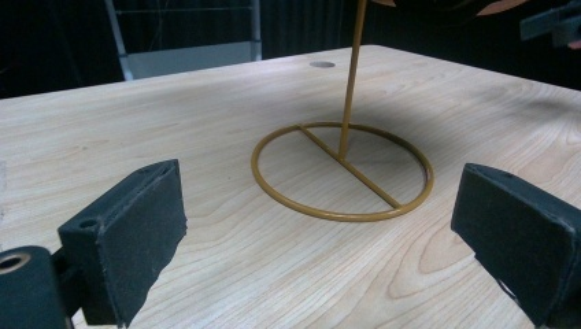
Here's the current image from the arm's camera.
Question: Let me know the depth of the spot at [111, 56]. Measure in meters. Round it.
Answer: Approx. 1.55m

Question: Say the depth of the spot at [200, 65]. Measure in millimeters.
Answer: Approx. 1767mm

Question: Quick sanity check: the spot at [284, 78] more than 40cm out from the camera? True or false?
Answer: True

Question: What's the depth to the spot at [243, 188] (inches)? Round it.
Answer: Approx. 9in

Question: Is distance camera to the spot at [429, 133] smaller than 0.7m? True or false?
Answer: True

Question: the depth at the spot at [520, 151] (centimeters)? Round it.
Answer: Approx. 30cm

